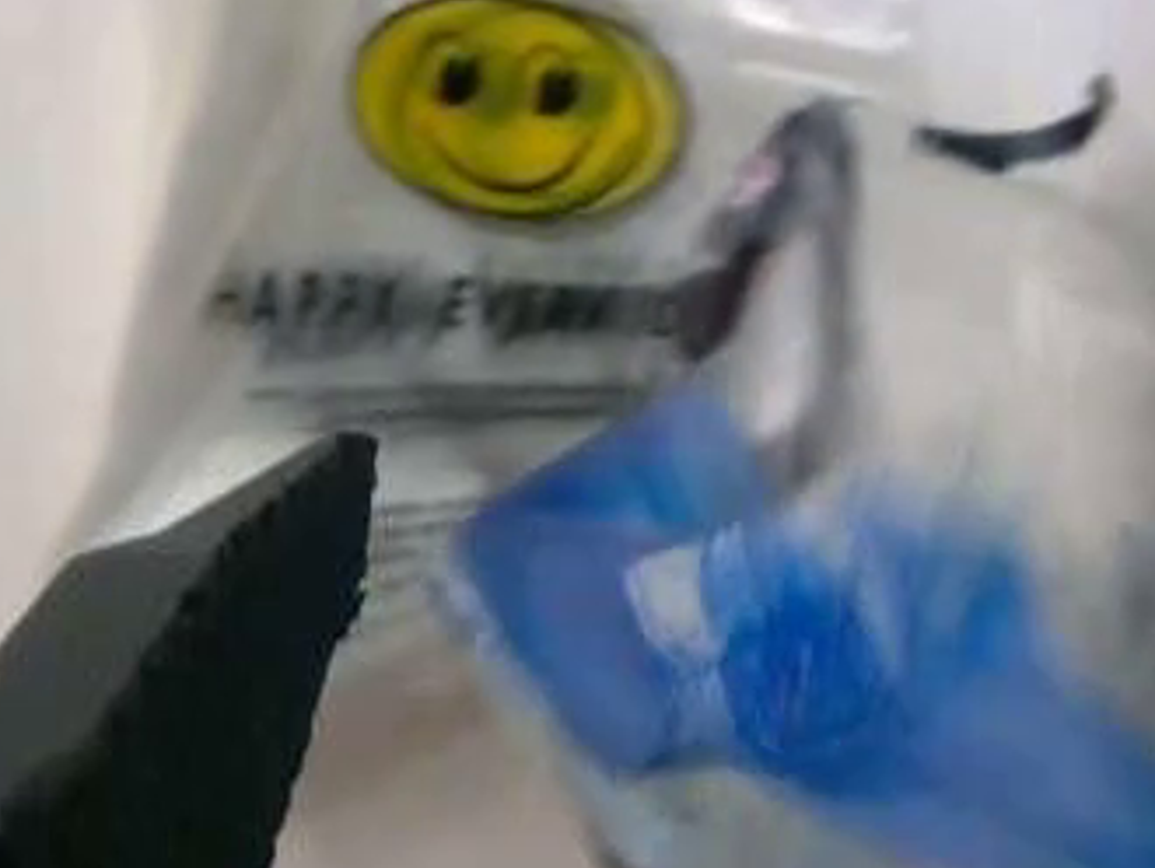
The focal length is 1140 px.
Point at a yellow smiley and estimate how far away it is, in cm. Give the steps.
Pixel: (505, 106)
Edge pixels: (351, 71), (676, 143)
Apparent size = sqrt((676 - 351)^2 + (143 - 71)^2) = 333 px
Actual size: about 12.1 cm
Distance = focal length * actual size / apparent size = 1140 * 12.1 / 333 = 41.4 cm
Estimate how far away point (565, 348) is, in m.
0.44
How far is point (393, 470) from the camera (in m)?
0.41
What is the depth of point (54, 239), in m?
0.35
